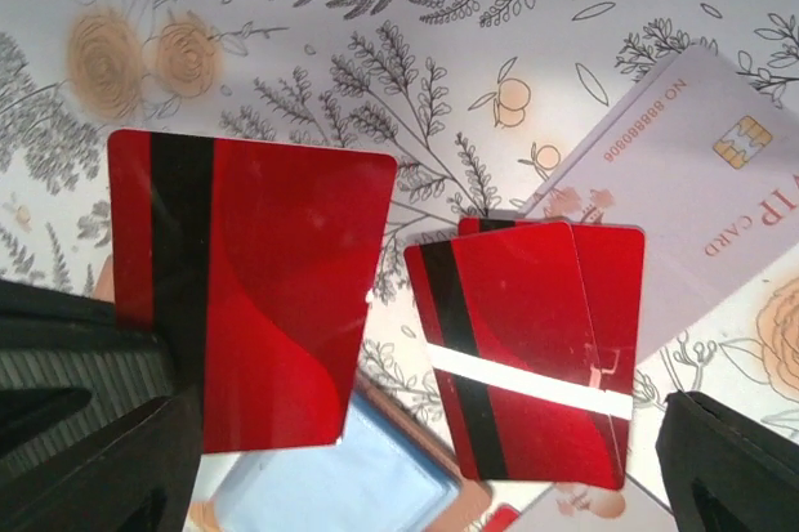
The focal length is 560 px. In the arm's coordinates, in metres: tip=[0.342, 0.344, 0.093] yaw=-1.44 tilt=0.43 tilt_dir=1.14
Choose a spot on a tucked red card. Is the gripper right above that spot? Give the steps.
Tucked red card: at (498, 281)
Spot straight below the gripper: (532, 287)
Gap right in the picture ≈ -0.010 m
Gap up in the picture ≈ 0.001 m
Picture right, in the arm's axes = (cos(yaw), sin(yaw)) = (cos(-1.44), sin(-1.44)) = (0.130, -0.991)
Picture up, in the arm's axes = (-sin(yaw), cos(yaw)) = (0.991, 0.130)
Move = gap right × picture right + gap up × picture up = -0.010 × (0.130, -0.991) + 0.001 × (0.991, 0.130) = (0.000, 0.010) m
Target = tip + move = (0.342, 0.344) + (0.000, 0.010) = (0.342, 0.354) m
Distance to move = √(0.000² + 0.010²) = 0.010 m
Lined up (within 0.02 m)? 0.010 < 0.02, so yes
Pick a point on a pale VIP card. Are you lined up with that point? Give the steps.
Pale VIP card: at (699, 165)
Spot straight below the gripper: (532, 287)
Gap right in the picture ≈ 0.042 m
Gap up in the picture ≈ 0.038 m
Picture right, in the arm's axes = (cos(yaw), sin(yaw)) = (cos(-1.44), sin(-1.44)) = (0.130, -0.991)
Picture up, in the arm's axes = (-sin(yaw), cos(yaw)) = (0.991, 0.130)
Move = gap right × picture right + gap up × picture up = 0.042 × (0.130, -0.991) + 0.038 × (0.991, 0.130) = (0.043, -0.037) m
Target = tip + move = (0.342, 0.344) + (0.043, -0.037) = (0.385, 0.307) m
Distance to move = √(0.043² + (-0.037)²) = 0.057 m
Lined up (within 0.02 m)? 0.057 ≥ 0.02, so no
